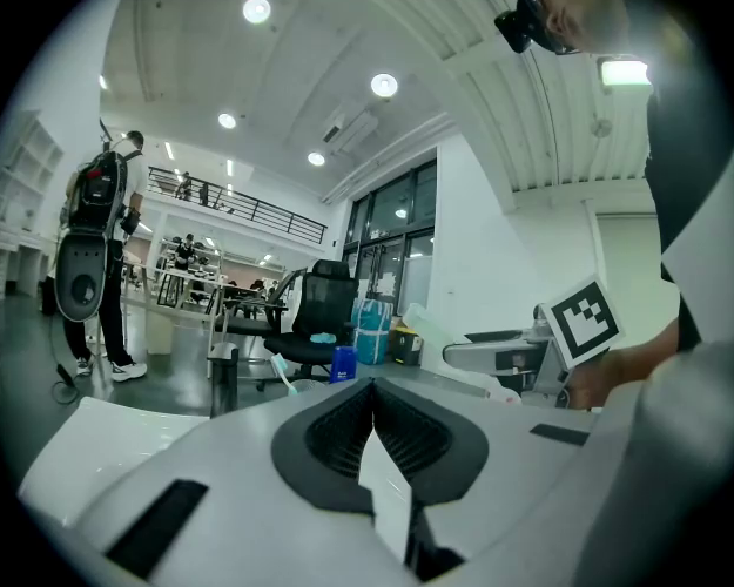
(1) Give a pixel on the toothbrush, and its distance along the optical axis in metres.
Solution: [281, 371], 0.26 m
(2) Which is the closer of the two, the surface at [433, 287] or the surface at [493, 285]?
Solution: The surface at [493, 285].
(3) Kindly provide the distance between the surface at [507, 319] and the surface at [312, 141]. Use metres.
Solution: 5.93 m.
